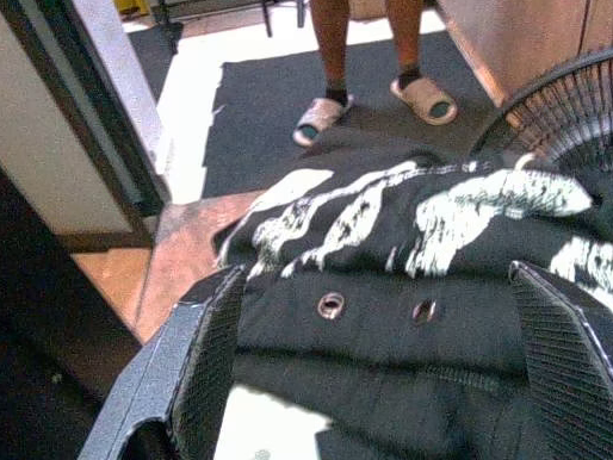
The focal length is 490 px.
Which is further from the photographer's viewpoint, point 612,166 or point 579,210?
point 612,166

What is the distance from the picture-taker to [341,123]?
135.5cm

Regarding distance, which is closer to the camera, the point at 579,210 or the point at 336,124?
the point at 579,210

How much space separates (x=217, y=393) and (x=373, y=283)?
14.0 cm

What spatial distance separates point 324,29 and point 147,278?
737 mm

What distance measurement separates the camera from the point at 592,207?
8.24 inches

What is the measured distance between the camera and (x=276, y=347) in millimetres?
234

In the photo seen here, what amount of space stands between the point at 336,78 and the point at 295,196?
3.415 ft

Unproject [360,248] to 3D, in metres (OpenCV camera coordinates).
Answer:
(0.026, 0.009, 0.235)

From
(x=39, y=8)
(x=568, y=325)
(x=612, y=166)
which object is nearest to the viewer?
(x=568, y=325)

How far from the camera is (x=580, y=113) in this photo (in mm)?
436

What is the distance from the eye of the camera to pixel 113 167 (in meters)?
1.059

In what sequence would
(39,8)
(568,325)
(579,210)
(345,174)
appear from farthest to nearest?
(39,8) → (345,174) → (579,210) → (568,325)

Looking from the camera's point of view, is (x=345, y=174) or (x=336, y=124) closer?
(x=345, y=174)

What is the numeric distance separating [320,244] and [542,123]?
1.012 ft

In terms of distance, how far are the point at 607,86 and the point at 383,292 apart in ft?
1.123

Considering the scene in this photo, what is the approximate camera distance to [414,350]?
0.182 m

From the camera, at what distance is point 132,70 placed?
44.13 inches

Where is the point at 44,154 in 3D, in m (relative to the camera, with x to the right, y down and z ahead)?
(-0.517, -0.150, 0.968)

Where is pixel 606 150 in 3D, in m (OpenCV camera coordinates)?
(0.276, -0.073, 0.439)

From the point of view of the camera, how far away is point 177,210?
1198mm

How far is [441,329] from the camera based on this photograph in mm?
180

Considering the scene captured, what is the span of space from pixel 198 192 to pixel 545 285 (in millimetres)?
1181
